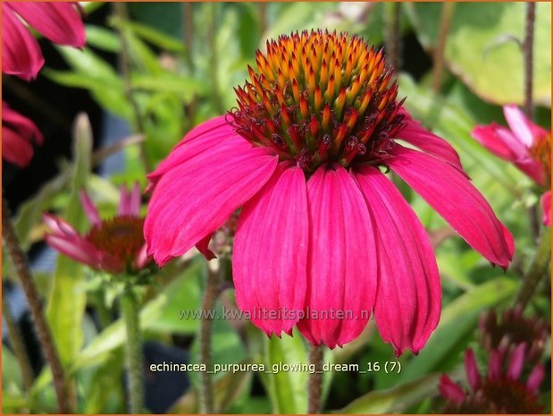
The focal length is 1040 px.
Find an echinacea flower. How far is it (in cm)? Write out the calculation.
Location: (322, 197)
Opposite edges: (212, 119), (439, 285)
Apparent size = √((439 − 212)² + (285 − 119)²) = 281 px
True size ≈ 5.8 cm
Distance from the camera = focal length × true size / apparent size = 1040 × 5.8 / 281 = 21.5 cm
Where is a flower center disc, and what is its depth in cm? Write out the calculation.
Location: (321, 100)
Opposite edges: (235, 89), (397, 109)
Apparent size = √((397 − 235)² + (109 − 89)²) = 163 px
True size ≈ 3.6 cm
Distance from the camera = focal length × true size / apparent size = 1040 × 3.6 / 163 = 23.0 cm
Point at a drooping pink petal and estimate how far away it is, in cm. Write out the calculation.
Location: (400, 266)
Opposite edges: (377, 169), (418, 350)
Apparent size = √((418 − 377)² + (350 − 169)²) = 186 px
True size ≈ 3.7 cm
Distance from the camera = focal length × true size / apparent size = 1040 × 3.7 / 186 = 20.7 cm
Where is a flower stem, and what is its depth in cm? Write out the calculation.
Location: (206, 335)
Opposite edges: (205, 412), (212, 262)
Apparent size = √((212 − 205)² + (412 − 262)²) = 150 px
True size ≈ 4.1 cm
Distance from the camera = focal length × true size / apparent size = 1040 × 4.1 / 150 = 28.4 cm
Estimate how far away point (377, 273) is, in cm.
20.4
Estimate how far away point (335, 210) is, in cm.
20.9
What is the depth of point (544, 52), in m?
0.456
